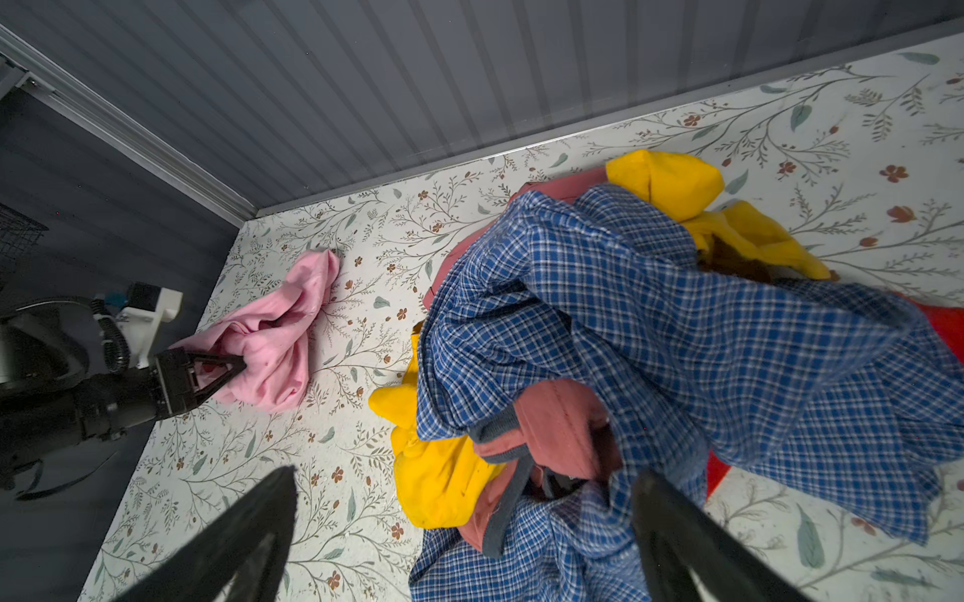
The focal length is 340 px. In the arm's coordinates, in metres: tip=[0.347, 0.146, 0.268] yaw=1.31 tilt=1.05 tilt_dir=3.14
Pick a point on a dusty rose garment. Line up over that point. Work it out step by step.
Dusty rose garment: pixel (564, 427)
Going straight down, the gripper lands at: (565, 494)
Offset right in the picture ≈ 0.016 m
Offset up in the picture ≈ 0.028 m
Picture right, in the arm's axes = (cos(yaw), sin(yaw)) = (cos(1.31), sin(1.31)) = (0.258, 0.966)
Picture up, in the arm's axes = (-sin(yaw), cos(yaw)) = (-0.966, 0.258)
Move = offset right × picture right + offset up × picture up = 0.016 × (0.258, 0.966) + 0.028 × (-0.966, 0.258) = (-0.023, 0.023) m
New position = tip + move = (0.347, 0.146) + (-0.023, 0.023) = (0.324, 0.169) m
Length of the move = √((-0.023)² + 0.023²) = 0.033 m
Lined up before moving (within 0.02 m)? 0.033 ≥ 0.02, so no
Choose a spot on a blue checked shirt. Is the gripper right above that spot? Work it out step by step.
Blue checked shirt: pixel (678, 322)
Going straight down, the gripper lands at: (565, 494)
Offset right in the picture ≈ 0.076 m
Offset up in the picture ≈ 0.059 m
Picture right, in the arm's axes = (cos(yaw), sin(yaw)) = (cos(1.31), sin(1.31)) = (0.258, 0.966)
Picture up, in the arm's axes = (-sin(yaw), cos(yaw)) = (-0.966, 0.258)
Move = offset right × picture right + offset up × picture up = 0.076 × (0.258, 0.966) + 0.059 × (-0.966, 0.258) = (-0.037, 0.089) m
New position = tip + move = (0.347, 0.146) + (-0.037, 0.089) = (0.310, 0.235) m
Length of the move = √((-0.037)² + 0.089²) = 0.096 m
Lined up (within 0.02 m)? 0.096 ≥ 0.02, so no
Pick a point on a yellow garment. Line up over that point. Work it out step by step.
Yellow garment: pixel (438, 484)
Going straight down, the gripper lands at: (565, 494)
Offset right in the picture ≈ -0.086 m
Offset up in the picture ≈ 0.007 m
Picture right, in the arm's axes = (cos(yaw), sin(yaw)) = (cos(1.31), sin(1.31)) = (0.258, 0.966)
Picture up, in the arm's axes = (-sin(yaw), cos(yaw)) = (-0.966, 0.258)
Move = offset right × picture right + offset up × picture up = -0.086 × (0.258, 0.966) + 0.007 × (-0.966, 0.258) = (-0.029, -0.081) m
New position = tip + move = (0.347, 0.146) + (-0.029, -0.081) = (0.318, 0.065) m
Length of the move = √((-0.029)² + (-0.081)²) = 0.086 m
Lined up before moving (within 0.02 m)? 0.086 ≥ 0.02, so no
